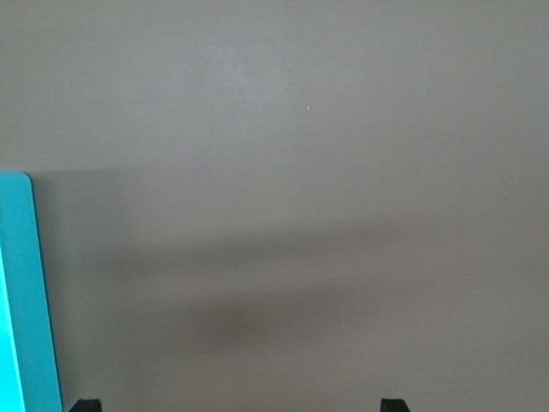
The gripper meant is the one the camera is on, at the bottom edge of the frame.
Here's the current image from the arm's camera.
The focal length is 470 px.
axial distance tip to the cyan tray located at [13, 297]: 29.8 cm
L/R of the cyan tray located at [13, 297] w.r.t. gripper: left
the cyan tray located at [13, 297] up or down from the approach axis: down
